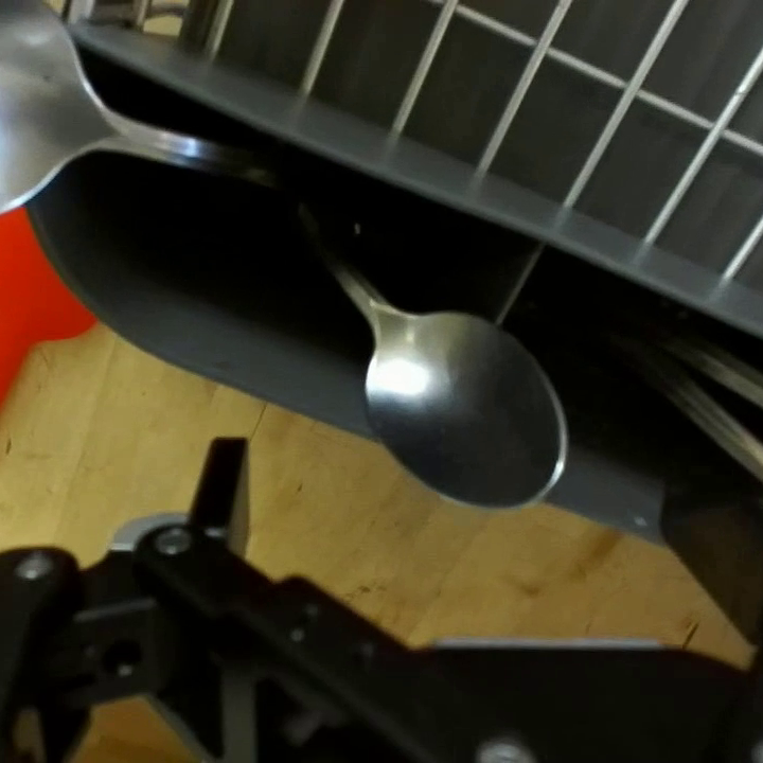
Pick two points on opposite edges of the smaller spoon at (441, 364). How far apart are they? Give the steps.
Physical size: about 3.5 cm
Opposite edges: (400, 461), (464, 313)
Size in the image = sqrt((464 - 400)^2 + (461 - 313)^2) = 161 px
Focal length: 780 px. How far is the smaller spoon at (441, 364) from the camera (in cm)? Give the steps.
Depth = focal length * physical size / size in the image = 780 * 3.5 / 161 = 17.0 cm
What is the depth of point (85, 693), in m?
0.113
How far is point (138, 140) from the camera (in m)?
0.152
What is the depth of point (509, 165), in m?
0.248
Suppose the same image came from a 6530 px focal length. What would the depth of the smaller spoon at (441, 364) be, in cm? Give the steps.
Depth = focal length * physical size / size in the image = 6530 * 3.5 / 161 = 142.0 cm
